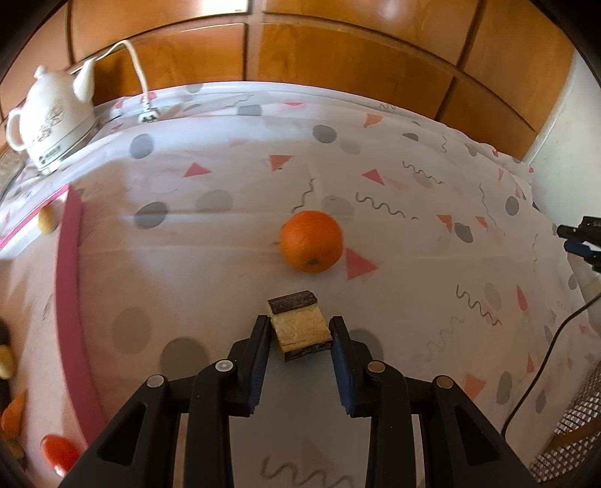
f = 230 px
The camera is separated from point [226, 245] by 15.3 centimeters.
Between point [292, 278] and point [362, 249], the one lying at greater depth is point [362, 249].
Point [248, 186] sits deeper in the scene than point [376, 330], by 5.3 centimeters.
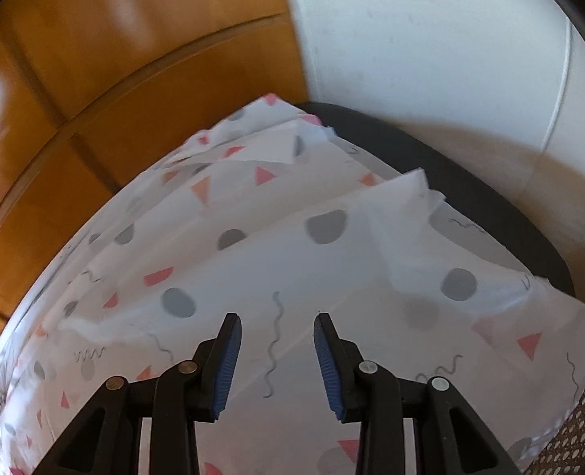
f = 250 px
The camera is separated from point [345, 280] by 18.5 centimeters.
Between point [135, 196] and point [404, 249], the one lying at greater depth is point [135, 196].
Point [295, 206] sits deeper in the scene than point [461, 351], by 10.8 centimeters.
